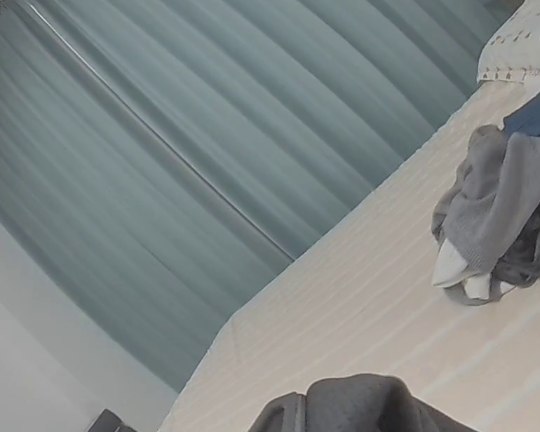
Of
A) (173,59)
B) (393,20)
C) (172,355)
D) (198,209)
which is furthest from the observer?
(172,355)

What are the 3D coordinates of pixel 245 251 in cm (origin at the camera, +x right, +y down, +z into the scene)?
(-13.7, 19.9, 204.7)

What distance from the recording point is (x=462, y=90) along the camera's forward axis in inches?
56.22

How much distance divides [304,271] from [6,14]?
2.51 meters

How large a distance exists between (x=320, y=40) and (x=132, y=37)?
1.00 m

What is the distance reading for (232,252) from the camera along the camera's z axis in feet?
6.82

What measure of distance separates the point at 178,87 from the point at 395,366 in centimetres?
172.0

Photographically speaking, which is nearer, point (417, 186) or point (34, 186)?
point (417, 186)

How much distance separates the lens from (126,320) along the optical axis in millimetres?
2574

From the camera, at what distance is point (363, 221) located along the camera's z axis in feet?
3.83

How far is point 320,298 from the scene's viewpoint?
94.7 centimetres

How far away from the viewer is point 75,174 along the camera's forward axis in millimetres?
2212

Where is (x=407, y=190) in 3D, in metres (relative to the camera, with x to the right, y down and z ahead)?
(0.403, -0.074, 1.018)

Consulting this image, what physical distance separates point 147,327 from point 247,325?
1.46 metres

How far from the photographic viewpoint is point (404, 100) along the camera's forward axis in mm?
1520

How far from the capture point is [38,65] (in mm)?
1999

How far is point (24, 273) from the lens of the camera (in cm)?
254.8

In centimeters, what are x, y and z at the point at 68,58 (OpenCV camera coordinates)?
(-121.3, -92.1, 192.1)

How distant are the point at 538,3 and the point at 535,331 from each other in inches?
41.43

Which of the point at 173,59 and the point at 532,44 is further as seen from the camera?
the point at 173,59

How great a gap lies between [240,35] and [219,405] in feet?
5.01

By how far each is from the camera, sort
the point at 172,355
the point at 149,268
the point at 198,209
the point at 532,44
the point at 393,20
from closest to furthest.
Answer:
the point at 532,44
the point at 393,20
the point at 198,209
the point at 149,268
the point at 172,355

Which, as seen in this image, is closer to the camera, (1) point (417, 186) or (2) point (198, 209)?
(1) point (417, 186)
